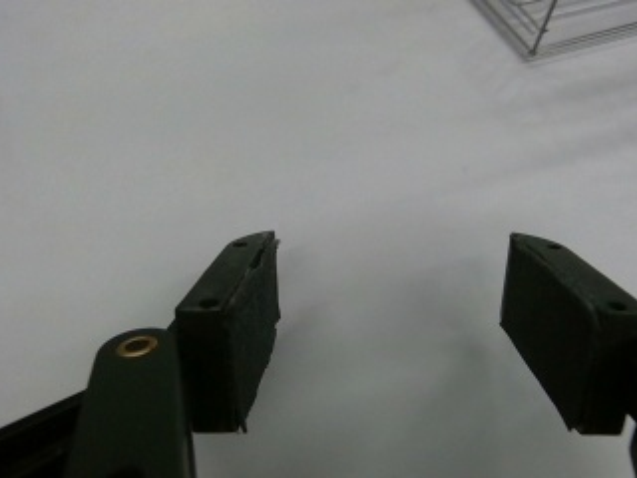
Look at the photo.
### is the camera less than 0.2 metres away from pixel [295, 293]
Yes

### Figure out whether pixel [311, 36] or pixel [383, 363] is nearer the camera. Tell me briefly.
Pixel [383, 363] is the nearer one.

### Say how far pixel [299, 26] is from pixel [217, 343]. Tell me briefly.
Best guess: 0.163 metres.

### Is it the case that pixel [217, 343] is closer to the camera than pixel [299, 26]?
Yes

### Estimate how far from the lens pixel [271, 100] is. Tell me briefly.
0.171 metres.

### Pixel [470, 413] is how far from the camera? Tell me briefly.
0.110 metres, roughly.

